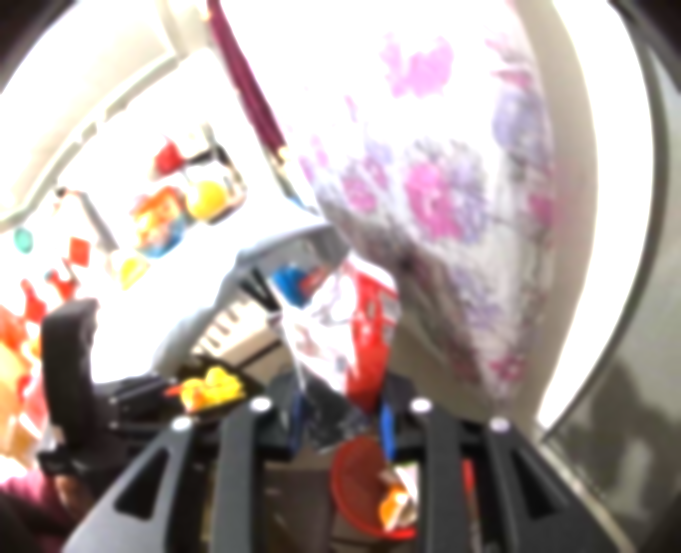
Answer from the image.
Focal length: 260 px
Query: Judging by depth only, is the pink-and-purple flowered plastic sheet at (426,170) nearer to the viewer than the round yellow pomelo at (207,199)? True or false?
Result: True.
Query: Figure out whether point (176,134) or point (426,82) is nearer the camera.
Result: Point (426,82).
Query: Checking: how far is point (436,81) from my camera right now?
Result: 15.0 cm.
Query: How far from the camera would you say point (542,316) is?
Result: 22.5 cm.
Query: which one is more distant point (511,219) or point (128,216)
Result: Point (128,216).
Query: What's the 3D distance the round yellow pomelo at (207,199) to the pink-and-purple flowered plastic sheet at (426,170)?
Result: 69.4 cm.
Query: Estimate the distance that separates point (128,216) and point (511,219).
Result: 306.4 cm.
